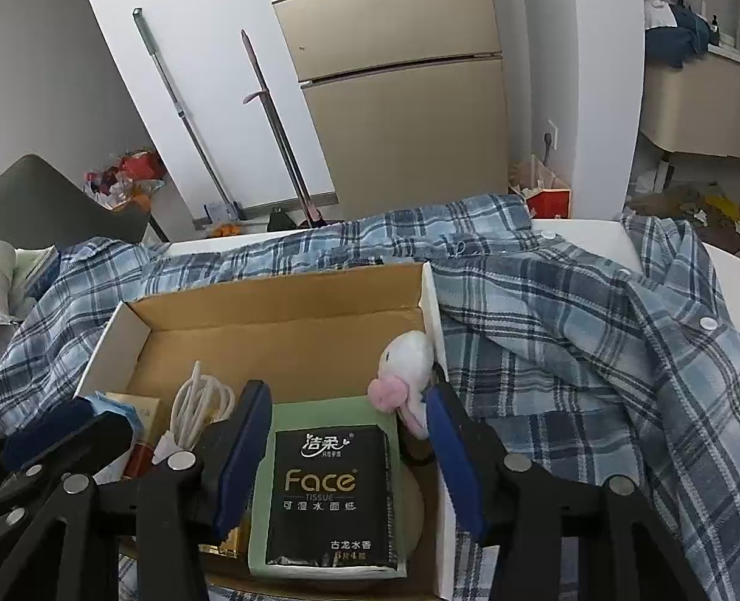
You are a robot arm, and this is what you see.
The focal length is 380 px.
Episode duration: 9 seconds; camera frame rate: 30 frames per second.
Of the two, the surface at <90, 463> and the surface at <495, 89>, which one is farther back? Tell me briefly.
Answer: The surface at <495, 89>, by depth.
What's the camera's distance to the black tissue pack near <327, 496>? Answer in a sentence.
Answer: That's 132 mm.
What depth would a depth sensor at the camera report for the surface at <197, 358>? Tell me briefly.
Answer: 254 mm from the camera.
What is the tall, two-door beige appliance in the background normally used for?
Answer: It is normally used for keeping food and drinks cold.
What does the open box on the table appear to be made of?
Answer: The open box appears to be made of cardboard.
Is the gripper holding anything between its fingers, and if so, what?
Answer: The gripper does not appear to be holding anything, as its fingers are open.
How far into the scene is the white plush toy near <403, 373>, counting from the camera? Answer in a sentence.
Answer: It's roughly 163 mm from the lens.
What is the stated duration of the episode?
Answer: 9 seconds
